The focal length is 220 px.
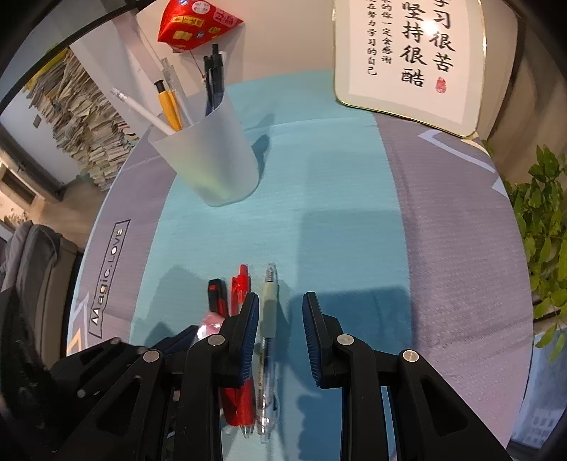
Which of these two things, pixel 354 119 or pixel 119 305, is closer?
pixel 119 305

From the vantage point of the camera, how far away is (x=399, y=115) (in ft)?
0.677

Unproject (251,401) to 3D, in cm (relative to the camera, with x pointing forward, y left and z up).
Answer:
(12.4, 2.2, -11.3)

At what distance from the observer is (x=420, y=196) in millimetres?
165

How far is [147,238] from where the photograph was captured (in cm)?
22.0

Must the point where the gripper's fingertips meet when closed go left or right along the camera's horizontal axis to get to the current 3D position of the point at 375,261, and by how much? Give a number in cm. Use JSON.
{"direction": "right", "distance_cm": 6.9}

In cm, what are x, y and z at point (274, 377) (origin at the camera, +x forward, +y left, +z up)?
(13.4, 0.5, -9.6)

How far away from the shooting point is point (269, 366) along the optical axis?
0.135m

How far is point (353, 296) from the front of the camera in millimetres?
147

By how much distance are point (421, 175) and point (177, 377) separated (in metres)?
0.235

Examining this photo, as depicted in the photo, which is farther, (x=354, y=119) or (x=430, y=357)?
(x=354, y=119)

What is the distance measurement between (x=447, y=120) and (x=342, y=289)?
238 millimetres

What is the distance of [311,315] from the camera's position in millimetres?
100

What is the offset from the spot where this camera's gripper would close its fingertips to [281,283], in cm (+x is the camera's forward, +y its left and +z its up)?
(3.5, 0.1, 0.5)

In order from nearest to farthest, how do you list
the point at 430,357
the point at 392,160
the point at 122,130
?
the point at 430,357
the point at 392,160
the point at 122,130

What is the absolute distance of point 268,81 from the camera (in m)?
0.312

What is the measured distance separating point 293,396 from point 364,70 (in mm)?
336

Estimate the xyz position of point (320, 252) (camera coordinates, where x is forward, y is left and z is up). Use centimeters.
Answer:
(16.7, -3.0, -0.8)

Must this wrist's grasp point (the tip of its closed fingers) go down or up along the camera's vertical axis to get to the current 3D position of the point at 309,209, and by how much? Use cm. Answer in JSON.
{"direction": "up", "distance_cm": 6.5}

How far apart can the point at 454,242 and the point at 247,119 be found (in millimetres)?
286

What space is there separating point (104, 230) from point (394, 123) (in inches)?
16.83

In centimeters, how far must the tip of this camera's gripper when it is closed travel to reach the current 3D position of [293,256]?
5.0

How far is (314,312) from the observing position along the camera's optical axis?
10.2 centimetres

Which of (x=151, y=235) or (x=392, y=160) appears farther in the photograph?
(x=151, y=235)

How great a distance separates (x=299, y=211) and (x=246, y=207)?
2.05 inches

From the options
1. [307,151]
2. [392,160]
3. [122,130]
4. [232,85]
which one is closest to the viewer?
[392,160]

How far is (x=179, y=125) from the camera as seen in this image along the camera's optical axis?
0.526ft
